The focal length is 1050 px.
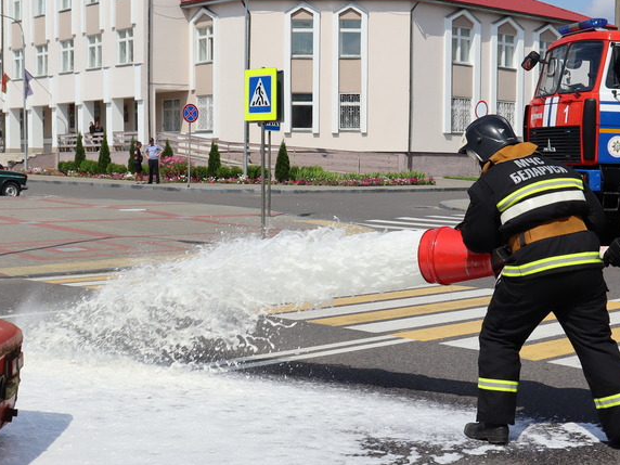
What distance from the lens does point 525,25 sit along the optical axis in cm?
5121

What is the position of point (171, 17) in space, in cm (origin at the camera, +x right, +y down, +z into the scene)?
(-658, -1028, 5149)

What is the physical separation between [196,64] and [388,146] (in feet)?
35.2

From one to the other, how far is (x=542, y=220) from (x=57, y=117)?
187 ft

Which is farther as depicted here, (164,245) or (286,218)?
(286,218)

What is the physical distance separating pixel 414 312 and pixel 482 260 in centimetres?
474

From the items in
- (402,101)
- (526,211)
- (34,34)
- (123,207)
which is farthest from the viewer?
(34,34)

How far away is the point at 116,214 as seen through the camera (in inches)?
975

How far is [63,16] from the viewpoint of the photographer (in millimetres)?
58621

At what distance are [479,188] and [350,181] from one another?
115 feet

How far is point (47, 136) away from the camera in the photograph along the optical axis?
207 feet

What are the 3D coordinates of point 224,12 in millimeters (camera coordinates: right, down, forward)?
(-3865, -10090, 49120)

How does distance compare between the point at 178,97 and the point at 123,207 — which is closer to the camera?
the point at 123,207

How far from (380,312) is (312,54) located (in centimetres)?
3774

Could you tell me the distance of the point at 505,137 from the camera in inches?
227

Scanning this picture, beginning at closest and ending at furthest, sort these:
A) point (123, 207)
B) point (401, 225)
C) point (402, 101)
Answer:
point (401, 225) → point (123, 207) → point (402, 101)

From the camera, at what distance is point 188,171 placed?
38.3 meters

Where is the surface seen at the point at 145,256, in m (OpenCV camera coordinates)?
(-2.57, 0.38, 16.68)

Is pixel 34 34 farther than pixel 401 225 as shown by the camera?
Yes

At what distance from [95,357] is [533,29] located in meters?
46.9

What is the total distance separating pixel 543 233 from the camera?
5.49m

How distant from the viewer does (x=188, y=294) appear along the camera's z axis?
26.5 ft

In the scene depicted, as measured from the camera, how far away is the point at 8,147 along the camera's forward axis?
216ft
